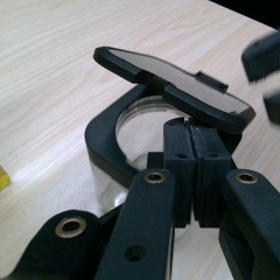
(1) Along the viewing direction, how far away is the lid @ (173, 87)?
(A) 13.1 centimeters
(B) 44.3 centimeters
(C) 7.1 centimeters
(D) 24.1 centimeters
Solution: A
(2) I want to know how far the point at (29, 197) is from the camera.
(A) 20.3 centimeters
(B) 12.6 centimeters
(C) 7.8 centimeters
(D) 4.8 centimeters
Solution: A
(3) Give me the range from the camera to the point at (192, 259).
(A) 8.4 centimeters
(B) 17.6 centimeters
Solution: B
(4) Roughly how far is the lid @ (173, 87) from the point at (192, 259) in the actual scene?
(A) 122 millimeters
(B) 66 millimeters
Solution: A
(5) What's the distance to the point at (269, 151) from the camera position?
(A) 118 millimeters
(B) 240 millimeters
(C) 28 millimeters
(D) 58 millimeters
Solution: B
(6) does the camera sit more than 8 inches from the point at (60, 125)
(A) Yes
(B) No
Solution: A
